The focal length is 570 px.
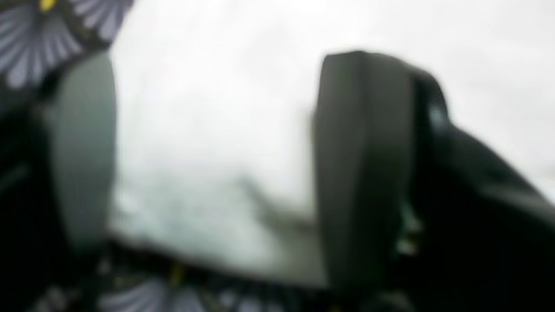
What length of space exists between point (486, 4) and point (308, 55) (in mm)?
48

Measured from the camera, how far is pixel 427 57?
0.15 metres

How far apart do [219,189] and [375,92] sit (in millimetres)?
53

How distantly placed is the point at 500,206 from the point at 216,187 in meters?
0.07

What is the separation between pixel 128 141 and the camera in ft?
0.44

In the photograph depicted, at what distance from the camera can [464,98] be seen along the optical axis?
0.472 ft

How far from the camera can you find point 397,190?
0.287ft

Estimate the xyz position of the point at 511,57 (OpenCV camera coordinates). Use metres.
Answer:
(0.058, -0.025, 0.146)

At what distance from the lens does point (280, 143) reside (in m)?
0.14

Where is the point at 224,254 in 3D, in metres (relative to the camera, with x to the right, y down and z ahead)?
(-0.013, 0.023, 0.135)

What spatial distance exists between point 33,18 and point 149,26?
0.118ft

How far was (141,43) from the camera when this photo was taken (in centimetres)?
14.5

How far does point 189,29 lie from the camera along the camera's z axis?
0.15 meters

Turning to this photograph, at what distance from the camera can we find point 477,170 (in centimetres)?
8.1

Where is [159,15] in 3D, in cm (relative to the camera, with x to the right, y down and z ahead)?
(-3.2, -3.8, 14.8)

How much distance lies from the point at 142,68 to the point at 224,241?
0.05m

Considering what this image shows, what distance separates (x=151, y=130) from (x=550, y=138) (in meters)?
0.10

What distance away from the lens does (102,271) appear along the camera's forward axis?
14.0 cm
